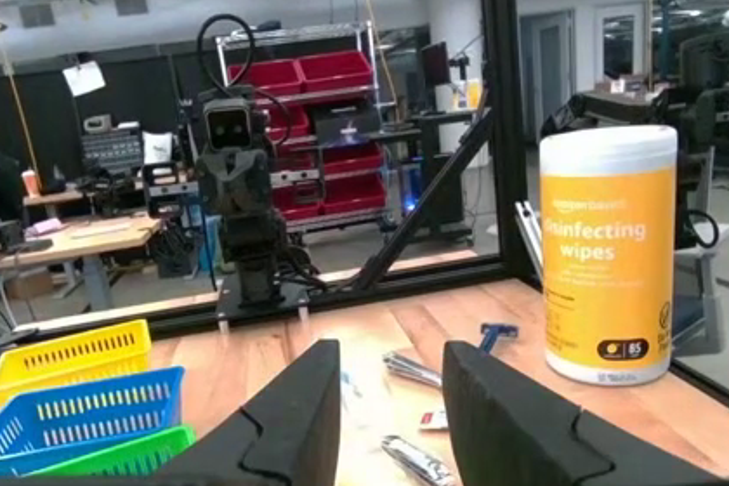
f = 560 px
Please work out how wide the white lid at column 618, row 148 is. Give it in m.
About 0.035 metres.
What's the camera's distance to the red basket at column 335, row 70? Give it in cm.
About 432.2 centimetres.
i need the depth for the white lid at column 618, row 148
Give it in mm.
About 412 millimetres.
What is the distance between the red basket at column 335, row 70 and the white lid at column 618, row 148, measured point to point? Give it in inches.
About 164.7 inches.
